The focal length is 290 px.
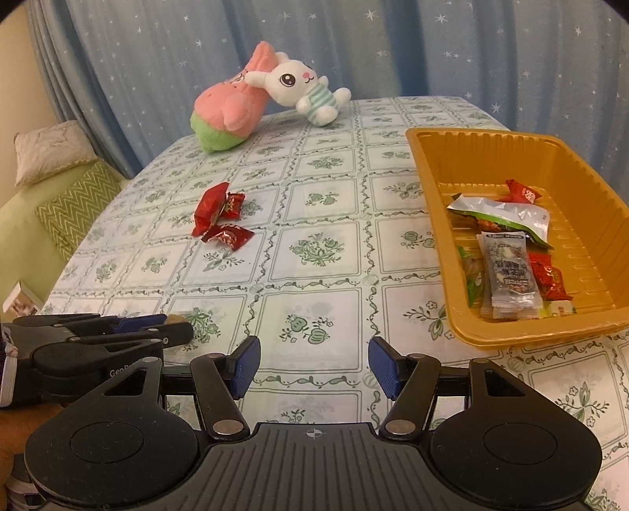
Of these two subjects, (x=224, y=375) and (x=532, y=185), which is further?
(x=532, y=185)

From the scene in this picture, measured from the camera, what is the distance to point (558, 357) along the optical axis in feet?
0.496

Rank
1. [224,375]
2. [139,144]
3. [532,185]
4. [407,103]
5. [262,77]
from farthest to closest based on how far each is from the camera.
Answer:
[139,144]
[407,103]
[262,77]
[532,185]
[224,375]

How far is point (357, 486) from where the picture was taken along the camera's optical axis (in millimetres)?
41

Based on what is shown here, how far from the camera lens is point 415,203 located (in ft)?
0.988

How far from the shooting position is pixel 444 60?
55.8 cm

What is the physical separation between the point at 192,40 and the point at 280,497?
1072 mm

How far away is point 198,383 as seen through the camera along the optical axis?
7.4 cm

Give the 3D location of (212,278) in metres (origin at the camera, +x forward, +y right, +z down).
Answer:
(0.284, -0.101, 0.006)

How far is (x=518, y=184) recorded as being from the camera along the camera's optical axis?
253 mm

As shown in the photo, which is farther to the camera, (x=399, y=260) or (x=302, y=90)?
(x=302, y=90)

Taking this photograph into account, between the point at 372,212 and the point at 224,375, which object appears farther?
the point at 372,212

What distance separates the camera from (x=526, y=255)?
0.636 feet

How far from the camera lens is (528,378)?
0.151 m

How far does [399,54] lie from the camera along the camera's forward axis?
57.1 centimetres

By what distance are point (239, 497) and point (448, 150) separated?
0.353 meters

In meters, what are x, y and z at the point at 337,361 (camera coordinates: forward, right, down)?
(0.197, 0.017, 0.062)

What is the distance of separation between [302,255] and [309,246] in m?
0.012

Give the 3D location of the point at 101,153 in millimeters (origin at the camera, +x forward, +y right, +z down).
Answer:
(1070, -1027, -577)

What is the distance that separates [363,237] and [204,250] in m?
0.177

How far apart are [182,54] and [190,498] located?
1.098m

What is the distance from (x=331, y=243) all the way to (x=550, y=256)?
0.721 feet

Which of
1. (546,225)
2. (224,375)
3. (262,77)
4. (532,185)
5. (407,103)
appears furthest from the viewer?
(407,103)
